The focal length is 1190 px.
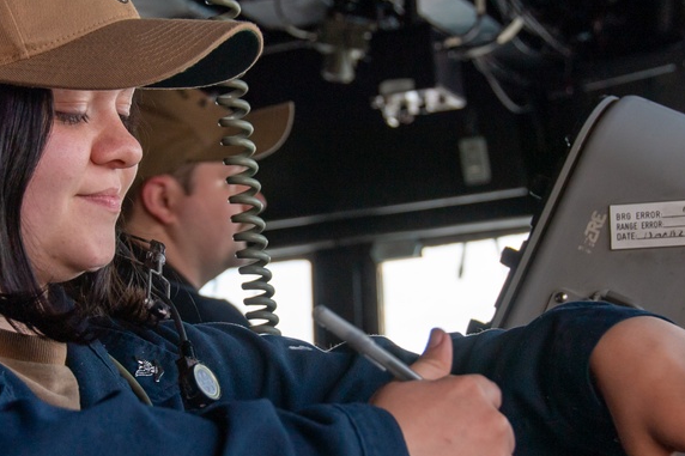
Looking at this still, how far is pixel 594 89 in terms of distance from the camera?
14.4 ft

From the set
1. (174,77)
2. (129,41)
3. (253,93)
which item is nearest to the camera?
(129,41)

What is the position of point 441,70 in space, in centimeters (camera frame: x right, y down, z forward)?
(34, -54, 415)

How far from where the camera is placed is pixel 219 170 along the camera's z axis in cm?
311

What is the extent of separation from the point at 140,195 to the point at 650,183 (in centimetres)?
184

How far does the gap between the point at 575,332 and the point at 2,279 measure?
0.54 metres

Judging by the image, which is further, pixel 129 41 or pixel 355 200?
pixel 355 200

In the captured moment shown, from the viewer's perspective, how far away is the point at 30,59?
1.06 meters

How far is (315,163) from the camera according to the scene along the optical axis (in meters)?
5.17

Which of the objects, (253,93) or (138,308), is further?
(253,93)

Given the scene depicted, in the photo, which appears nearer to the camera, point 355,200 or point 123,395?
point 123,395

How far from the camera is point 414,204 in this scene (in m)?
5.06

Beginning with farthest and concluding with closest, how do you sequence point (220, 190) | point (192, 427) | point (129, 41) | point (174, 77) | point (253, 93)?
1. point (253, 93)
2. point (220, 190)
3. point (174, 77)
4. point (129, 41)
5. point (192, 427)

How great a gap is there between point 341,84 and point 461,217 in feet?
2.49

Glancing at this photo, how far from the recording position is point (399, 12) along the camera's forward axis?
4227 millimetres

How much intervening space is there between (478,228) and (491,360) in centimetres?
377

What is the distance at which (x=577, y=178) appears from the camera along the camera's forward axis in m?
1.49

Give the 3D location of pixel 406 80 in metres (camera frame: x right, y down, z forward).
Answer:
(0.22, -0.50, 4.11)

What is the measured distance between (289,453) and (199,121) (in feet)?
7.52

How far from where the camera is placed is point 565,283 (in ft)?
4.81

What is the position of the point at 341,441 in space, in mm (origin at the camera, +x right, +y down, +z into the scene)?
(0, 141, 785)

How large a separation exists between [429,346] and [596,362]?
19 cm

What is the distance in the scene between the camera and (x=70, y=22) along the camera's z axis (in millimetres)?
1081
